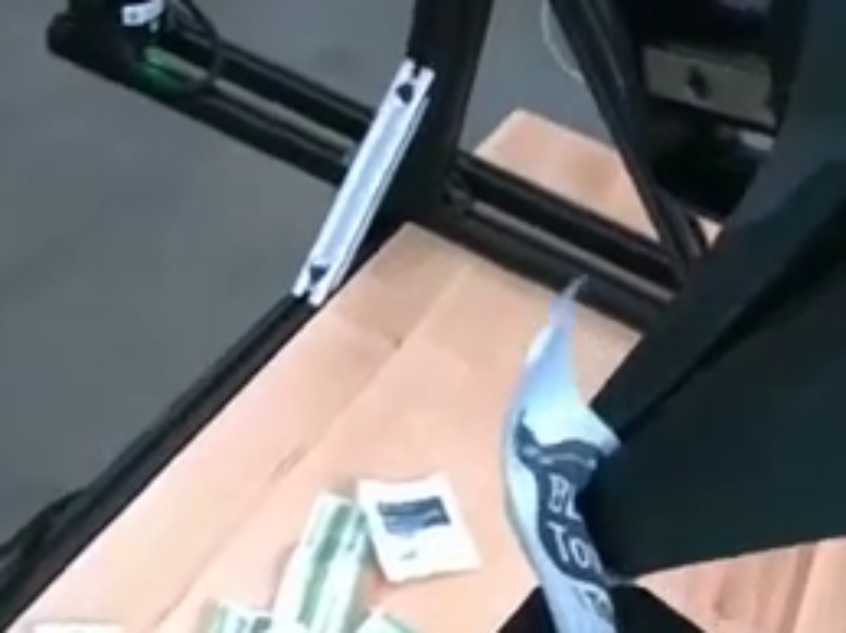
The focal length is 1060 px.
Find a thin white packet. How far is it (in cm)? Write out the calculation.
Position in the image: (423, 540)
Edges: (369, 539), (460, 511)
Span in pixels = √((460 − 369)² + (539 − 511)²) = 95 px
Actual span ≈ 5.0 cm
Depth = focal length × actual span / span in pixels = 1060 × 5.0 / 95 = 55.8 cm
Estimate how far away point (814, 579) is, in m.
0.574
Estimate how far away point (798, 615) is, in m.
0.555
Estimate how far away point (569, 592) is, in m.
0.095
